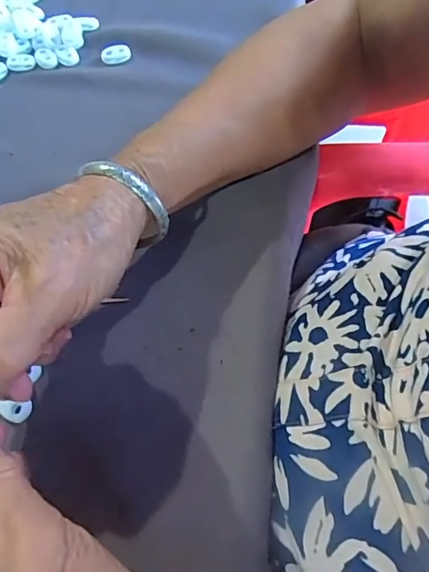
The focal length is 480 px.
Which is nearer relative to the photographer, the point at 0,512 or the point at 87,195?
the point at 0,512

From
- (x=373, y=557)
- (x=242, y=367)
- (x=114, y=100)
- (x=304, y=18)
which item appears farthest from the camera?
(x=114, y=100)

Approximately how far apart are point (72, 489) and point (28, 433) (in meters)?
0.038

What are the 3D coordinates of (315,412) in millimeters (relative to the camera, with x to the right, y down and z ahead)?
(49, 62, 233)

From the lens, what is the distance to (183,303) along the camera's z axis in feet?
0.918

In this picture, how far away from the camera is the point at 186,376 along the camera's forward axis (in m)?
0.260

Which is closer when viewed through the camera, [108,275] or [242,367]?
[108,275]

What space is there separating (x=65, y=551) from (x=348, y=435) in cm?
12.7

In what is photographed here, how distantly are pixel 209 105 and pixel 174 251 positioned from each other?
87 mm

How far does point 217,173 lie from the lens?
0.857 ft

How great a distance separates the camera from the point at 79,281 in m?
0.197

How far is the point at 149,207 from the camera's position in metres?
0.233

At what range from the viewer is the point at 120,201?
0.220m

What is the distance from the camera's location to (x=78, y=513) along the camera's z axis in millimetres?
234

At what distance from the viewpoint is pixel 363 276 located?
274 millimetres

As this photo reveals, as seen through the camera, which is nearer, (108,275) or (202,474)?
(108,275)

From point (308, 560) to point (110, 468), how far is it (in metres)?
0.104

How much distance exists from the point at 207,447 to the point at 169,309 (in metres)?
0.081

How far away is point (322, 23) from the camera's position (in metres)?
0.286

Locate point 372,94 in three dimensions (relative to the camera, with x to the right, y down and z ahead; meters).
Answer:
(0.105, -0.127, 0.317)

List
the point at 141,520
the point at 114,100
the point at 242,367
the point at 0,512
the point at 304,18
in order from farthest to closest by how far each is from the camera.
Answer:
1. the point at 114,100
2. the point at 304,18
3. the point at 242,367
4. the point at 141,520
5. the point at 0,512

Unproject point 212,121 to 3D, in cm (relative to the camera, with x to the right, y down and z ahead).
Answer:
(-0.1, -8.9, 25.8)

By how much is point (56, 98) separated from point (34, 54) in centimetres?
4.8
